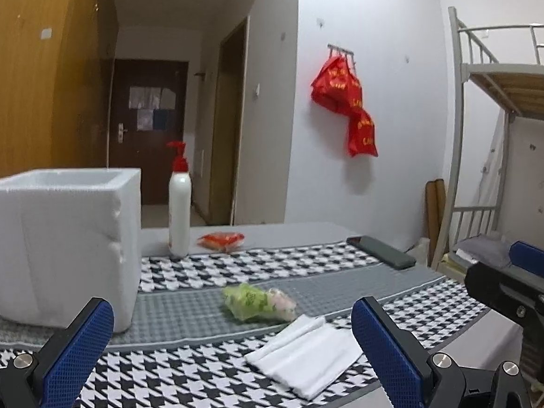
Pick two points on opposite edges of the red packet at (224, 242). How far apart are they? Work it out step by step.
Actual size: about 8.9 cm
Edge pixels: (197, 241), (242, 243)
Apparent size = sqrt((242 - 197)^2 + (243 - 241)^2) = 45 px
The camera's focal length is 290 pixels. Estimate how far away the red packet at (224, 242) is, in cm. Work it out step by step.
Distance from the camera = focal length * actual size / apparent size = 290 * 8.9 / 45 = 57.4 cm
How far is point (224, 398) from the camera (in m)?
0.213
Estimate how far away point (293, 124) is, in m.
1.499
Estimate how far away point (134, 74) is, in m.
3.461
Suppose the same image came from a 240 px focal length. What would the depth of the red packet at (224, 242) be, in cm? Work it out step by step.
Distance from the camera = focal length * actual size / apparent size = 240 * 8.9 / 45 = 47.5 cm
